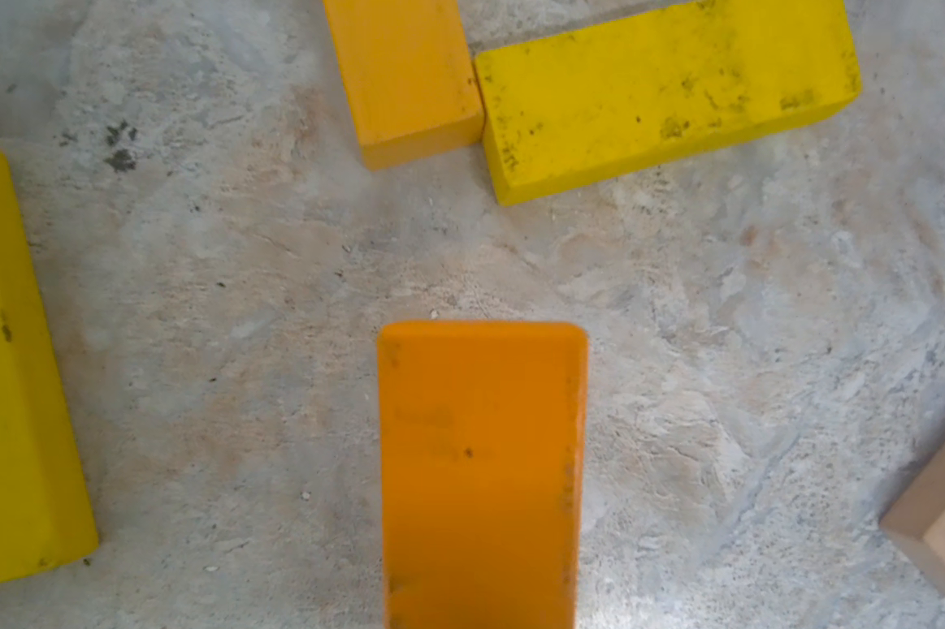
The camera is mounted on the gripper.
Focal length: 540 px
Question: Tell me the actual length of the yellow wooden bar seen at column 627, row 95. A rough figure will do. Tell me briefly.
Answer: close to 9 cm

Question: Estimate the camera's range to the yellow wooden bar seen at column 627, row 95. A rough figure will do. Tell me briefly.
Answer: 12 cm from the camera.

